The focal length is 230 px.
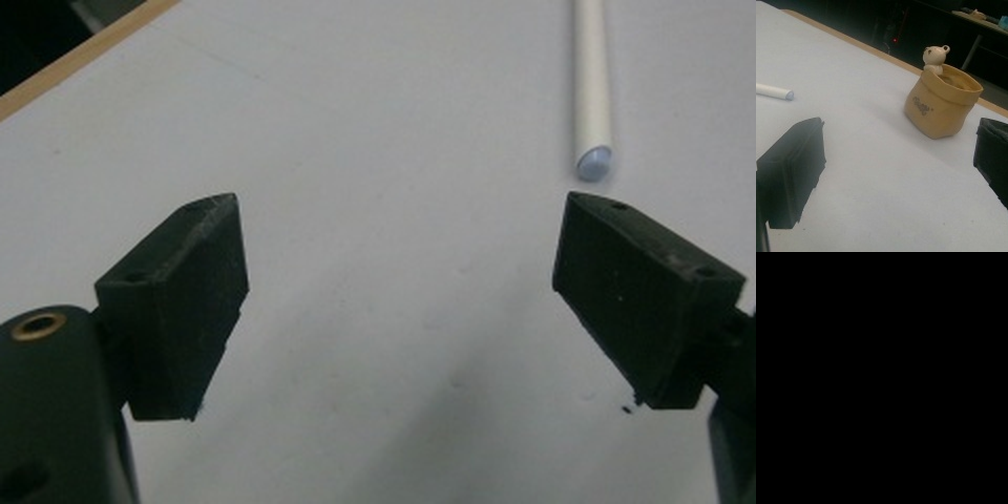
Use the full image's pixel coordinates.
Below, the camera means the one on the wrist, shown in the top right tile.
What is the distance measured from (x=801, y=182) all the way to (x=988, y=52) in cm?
172.7

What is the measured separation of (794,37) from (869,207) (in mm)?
411

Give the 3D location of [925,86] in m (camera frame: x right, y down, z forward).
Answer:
(0.054, -0.049, 0.284)

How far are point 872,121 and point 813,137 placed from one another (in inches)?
8.52

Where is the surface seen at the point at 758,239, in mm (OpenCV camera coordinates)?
(-24, 22, 45)

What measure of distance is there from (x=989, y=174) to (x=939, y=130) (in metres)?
0.207

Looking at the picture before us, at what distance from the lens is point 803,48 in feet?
1.421

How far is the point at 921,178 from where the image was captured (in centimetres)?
23.8

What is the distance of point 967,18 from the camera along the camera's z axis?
1.086 metres

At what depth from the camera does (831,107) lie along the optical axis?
0.981 ft

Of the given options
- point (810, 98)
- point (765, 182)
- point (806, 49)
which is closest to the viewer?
point (765, 182)

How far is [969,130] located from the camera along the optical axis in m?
0.348

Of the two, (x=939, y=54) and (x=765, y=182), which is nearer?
(x=765, y=182)

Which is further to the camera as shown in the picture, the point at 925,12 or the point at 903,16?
the point at 903,16

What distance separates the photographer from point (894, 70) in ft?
1.532

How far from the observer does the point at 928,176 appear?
0.242 m

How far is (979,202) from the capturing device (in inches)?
9.11
